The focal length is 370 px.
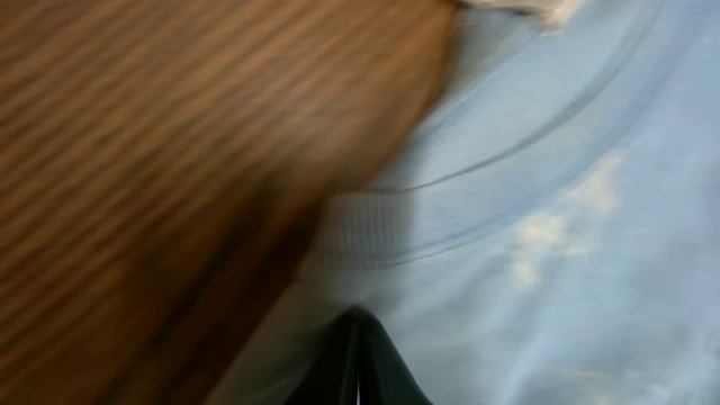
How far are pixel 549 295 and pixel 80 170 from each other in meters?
0.131

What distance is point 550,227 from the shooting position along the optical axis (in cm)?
10.9

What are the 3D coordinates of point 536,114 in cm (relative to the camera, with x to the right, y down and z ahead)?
(5.1, -2.6, 10.7)

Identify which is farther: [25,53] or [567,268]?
[567,268]

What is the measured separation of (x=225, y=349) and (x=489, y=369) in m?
0.074

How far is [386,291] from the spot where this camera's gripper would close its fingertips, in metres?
0.013

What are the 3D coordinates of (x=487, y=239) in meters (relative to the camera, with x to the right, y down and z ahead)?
(0.037, 0.010, 0.105)

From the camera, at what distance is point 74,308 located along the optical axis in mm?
87

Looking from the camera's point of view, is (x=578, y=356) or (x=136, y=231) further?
(x=578, y=356)

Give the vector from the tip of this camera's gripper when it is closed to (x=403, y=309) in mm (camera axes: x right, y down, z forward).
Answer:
(13, -4, 6)

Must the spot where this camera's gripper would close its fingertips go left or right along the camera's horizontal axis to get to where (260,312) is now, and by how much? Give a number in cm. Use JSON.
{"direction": "left", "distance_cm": 2.5}

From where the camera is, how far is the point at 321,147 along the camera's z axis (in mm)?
96

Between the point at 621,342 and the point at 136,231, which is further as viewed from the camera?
the point at 621,342

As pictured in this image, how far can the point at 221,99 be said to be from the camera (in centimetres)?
9.2

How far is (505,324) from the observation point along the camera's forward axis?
0.107 metres

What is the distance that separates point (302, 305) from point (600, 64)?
0.369ft

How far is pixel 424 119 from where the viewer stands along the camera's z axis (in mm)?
101

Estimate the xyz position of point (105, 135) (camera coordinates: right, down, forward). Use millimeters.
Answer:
(-62, -17, 88)

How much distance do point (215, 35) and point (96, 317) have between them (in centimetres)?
7.6

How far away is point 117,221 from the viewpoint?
0.088m

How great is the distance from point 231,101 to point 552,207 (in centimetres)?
9.6

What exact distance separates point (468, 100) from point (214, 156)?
2.77 inches

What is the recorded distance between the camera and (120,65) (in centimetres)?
8.8

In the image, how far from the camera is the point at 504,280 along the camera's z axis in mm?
107

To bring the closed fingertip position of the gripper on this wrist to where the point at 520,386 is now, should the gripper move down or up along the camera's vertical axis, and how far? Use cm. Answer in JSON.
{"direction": "down", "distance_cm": 2.1}
